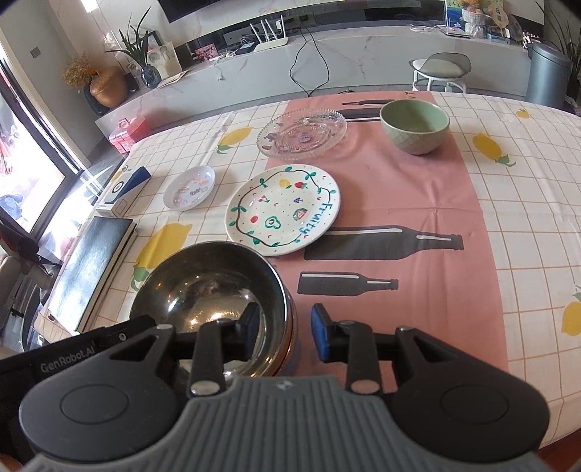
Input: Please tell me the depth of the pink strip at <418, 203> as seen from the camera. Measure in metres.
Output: 0.286 metres
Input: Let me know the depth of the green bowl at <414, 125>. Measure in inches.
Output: 13.3 inches
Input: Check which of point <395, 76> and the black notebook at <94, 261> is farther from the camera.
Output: point <395, 76>
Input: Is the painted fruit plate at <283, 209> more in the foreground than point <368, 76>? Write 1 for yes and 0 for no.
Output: 1
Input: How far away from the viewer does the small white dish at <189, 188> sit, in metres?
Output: 0.420 metres
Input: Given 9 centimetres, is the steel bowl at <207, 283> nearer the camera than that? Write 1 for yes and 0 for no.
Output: 0
